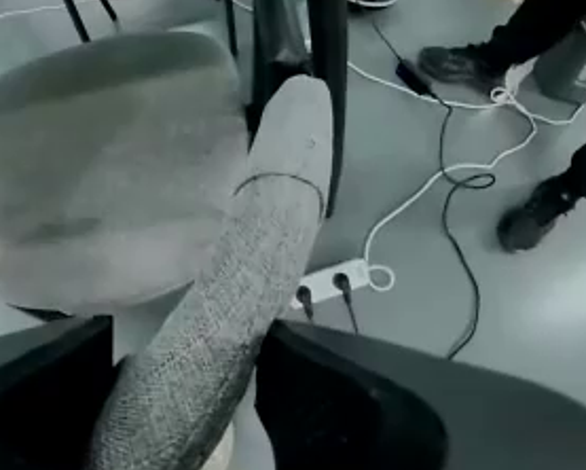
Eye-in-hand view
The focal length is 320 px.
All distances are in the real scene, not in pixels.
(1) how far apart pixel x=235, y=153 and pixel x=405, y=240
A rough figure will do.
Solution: About 585 mm.
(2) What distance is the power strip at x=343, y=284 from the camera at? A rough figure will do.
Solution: The camera is 739 mm from the power strip at x=343, y=284.
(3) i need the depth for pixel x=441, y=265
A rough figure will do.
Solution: It's about 796 mm away.
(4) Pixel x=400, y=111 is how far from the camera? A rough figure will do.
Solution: Its depth is about 904 mm.
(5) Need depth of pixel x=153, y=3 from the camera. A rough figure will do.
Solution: 961 mm from the camera.
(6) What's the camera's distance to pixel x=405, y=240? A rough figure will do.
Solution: Roughly 799 mm.
